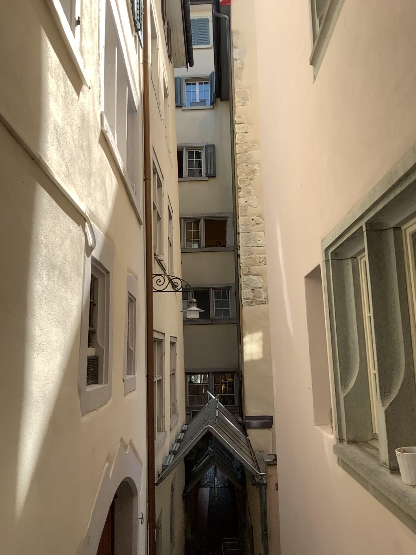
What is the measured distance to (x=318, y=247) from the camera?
3359 mm

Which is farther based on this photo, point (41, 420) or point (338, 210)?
point (338, 210)

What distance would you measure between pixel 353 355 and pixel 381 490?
961 mm

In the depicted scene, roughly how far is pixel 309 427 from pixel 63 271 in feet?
7.58

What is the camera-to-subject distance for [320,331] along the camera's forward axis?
142 inches

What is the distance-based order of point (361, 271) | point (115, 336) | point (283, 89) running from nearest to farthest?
1. point (361, 271)
2. point (115, 336)
3. point (283, 89)

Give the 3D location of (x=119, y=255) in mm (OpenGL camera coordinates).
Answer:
(-862, 193, -4441)

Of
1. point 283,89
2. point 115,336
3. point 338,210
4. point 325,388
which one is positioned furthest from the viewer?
point 283,89

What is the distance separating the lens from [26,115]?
2107mm

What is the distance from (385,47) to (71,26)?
2084 millimetres

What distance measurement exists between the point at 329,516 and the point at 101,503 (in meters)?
1.69

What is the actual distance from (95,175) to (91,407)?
69.5 inches

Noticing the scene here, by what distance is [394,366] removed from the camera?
89.5 inches

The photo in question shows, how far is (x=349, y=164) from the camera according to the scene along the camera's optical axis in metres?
2.52

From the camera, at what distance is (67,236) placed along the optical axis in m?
2.76

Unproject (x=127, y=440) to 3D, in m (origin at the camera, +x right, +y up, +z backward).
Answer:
(-0.76, -1.54, -4.32)

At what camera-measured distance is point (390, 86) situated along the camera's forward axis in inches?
75.0

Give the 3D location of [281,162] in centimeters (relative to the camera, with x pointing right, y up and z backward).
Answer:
(76, 119, -485)

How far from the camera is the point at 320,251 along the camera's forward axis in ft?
10.8

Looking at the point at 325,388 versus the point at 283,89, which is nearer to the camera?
the point at 325,388

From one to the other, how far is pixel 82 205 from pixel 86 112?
0.76 metres

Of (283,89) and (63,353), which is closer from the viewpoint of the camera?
(63,353)

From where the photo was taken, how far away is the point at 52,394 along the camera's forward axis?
2422 millimetres
